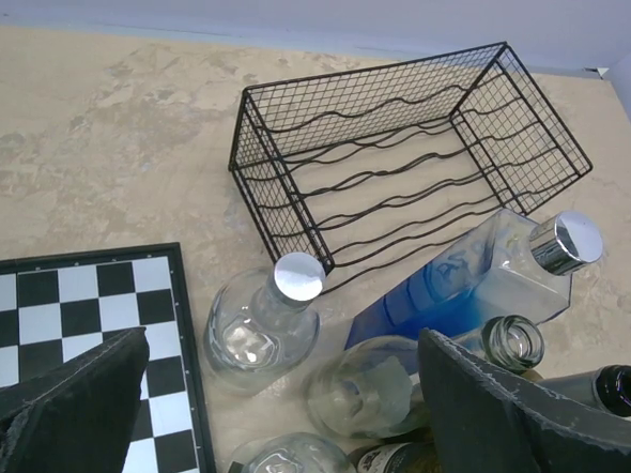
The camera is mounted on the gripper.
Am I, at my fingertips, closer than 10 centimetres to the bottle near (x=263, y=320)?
no
